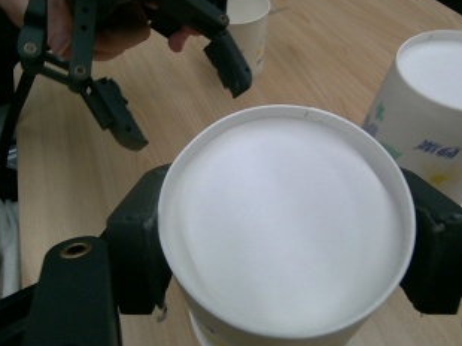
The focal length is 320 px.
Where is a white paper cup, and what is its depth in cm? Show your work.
Position in the image: (285, 228)
Edge pixels: (158, 225), (415, 225)
Span in pixels = 415 - 158 = 257 px
Physical span ≈ 5.6 cm
Depth = focal length · physical span / span in pixels = 320 · 5.6 / 257 = 7.0 cm
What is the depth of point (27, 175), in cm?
33.0
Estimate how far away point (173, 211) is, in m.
0.078
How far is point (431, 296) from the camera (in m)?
0.072
